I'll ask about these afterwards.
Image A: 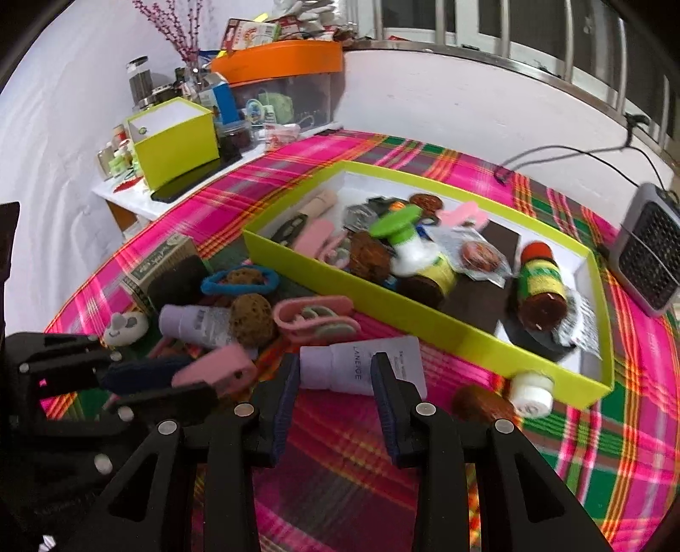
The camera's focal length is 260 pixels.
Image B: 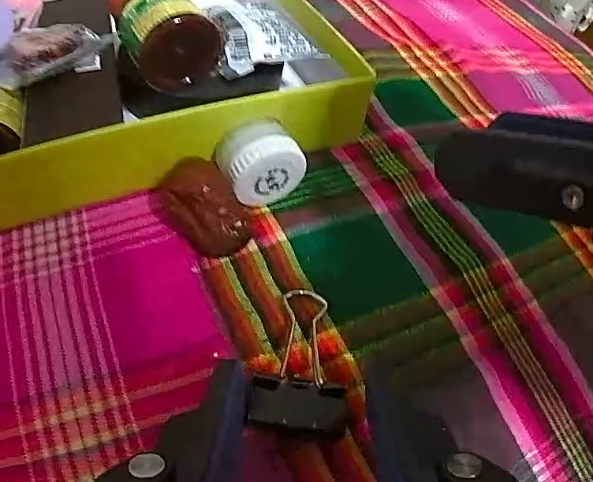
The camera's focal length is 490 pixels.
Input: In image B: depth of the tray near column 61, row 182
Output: It's about 14.6 cm away.
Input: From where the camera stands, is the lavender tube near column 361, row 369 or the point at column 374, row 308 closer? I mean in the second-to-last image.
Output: The lavender tube near column 361, row 369 is the nearer one.
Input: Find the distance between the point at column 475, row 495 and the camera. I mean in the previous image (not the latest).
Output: Depth: 8.9 cm.
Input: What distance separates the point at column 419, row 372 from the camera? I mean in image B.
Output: Roughly 14.0 cm.
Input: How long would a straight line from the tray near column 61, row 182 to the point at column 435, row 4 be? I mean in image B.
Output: My estimate is 29.5 cm.
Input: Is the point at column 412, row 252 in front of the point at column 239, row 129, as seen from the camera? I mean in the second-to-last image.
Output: Yes
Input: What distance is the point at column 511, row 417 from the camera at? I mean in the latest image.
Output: 13.4 cm, roughly.
